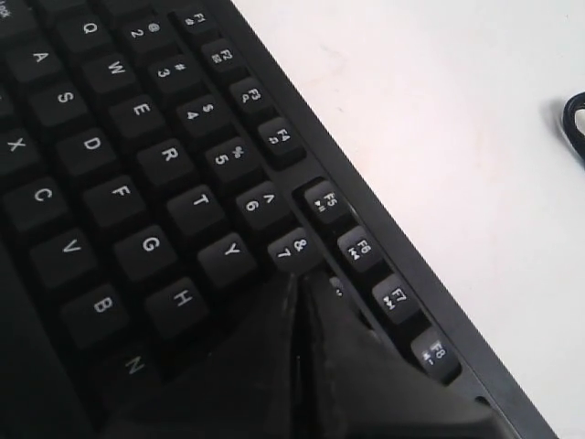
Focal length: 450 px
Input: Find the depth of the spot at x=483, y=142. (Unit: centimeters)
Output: 21.2
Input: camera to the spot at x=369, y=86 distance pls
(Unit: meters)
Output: 0.210
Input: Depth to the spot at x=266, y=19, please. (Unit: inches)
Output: 8.4
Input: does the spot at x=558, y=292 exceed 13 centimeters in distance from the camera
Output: Yes
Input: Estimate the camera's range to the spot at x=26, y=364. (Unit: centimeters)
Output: 11.6
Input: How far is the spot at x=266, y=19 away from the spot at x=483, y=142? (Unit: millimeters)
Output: 117
